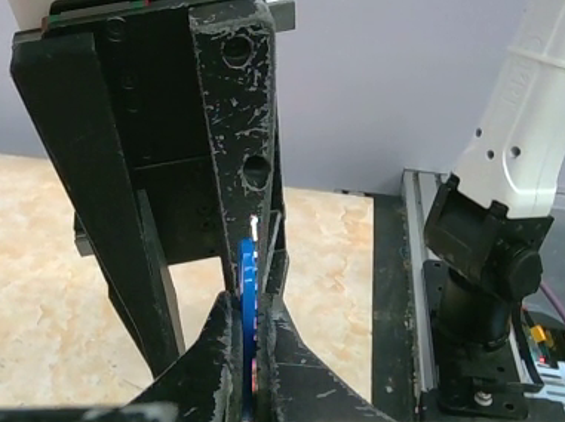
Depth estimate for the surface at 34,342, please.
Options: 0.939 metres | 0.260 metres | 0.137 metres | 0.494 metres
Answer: 0.494 metres
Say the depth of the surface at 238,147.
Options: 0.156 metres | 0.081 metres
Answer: 0.156 metres
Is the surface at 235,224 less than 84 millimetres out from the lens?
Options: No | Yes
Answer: No
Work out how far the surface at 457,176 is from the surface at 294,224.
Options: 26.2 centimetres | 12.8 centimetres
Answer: 26.2 centimetres
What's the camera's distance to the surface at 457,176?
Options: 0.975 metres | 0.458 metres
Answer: 0.458 metres
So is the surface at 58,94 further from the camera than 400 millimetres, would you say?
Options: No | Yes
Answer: No
